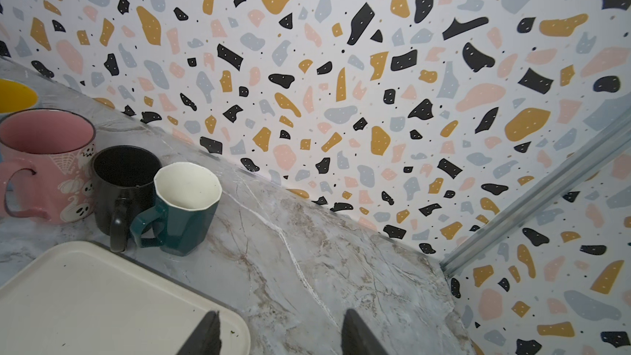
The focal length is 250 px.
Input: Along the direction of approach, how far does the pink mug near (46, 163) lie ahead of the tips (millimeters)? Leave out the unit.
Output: 188
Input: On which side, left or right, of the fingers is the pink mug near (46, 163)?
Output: left
